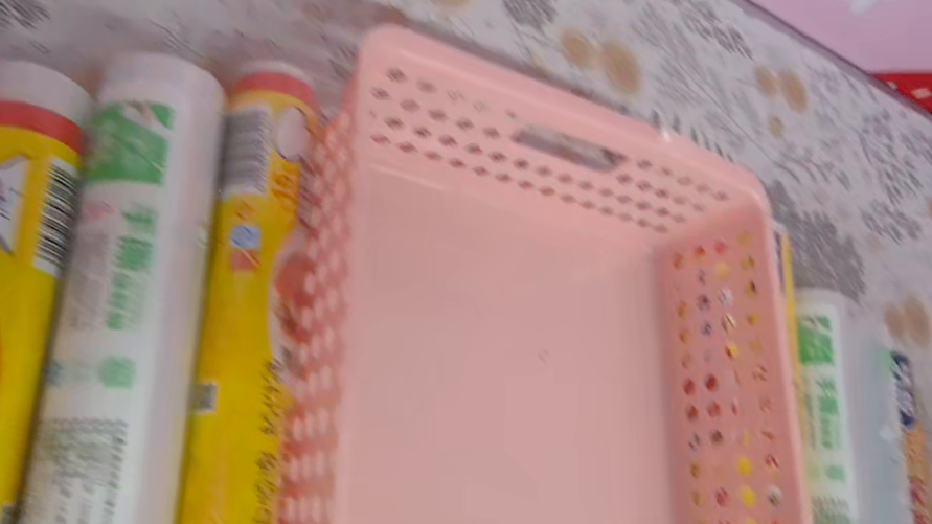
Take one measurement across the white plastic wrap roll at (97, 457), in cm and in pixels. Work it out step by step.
True size ≈ 4.7 cm
Edge pixels: (33, 450), (179, 468)
Apparent size = √((179 - 33)² + (468 - 450)²) = 147 px
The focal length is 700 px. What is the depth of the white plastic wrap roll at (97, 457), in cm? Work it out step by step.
Distance from the camera = focal length × true size / apparent size = 700 × 4.7 / 147 = 22.4 cm
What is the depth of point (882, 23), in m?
0.646
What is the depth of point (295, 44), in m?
0.358
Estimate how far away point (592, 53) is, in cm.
47.7
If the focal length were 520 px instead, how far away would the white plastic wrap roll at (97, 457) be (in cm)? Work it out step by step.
Distance from the camera = focal length × true size / apparent size = 520 × 4.7 / 147 = 16.6 cm
